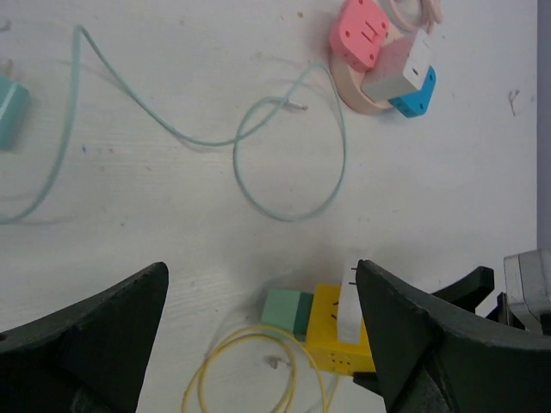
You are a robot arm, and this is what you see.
Question: If every pixel's x is replaced by image width minus x, does the teal plug at pixel (14, 95) then sit to the right or left of the white adapter at pixel (399, 75)?
Answer: right

Question: If the image is rotated 180 degrees, which side of the white adapter at pixel (399, 75) does the teal plug at pixel (14, 95) end up on: left or right?
Answer: right

